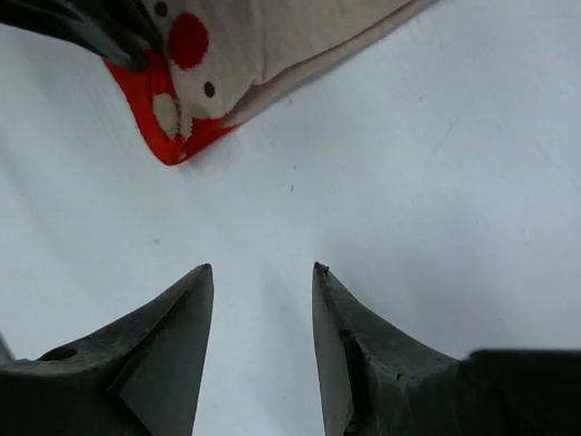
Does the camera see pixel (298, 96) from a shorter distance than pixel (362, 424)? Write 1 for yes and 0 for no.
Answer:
0
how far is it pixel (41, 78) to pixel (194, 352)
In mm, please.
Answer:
around 186 mm
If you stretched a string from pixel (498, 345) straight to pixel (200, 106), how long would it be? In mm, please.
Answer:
around 175 mm
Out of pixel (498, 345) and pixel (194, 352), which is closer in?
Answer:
pixel (194, 352)
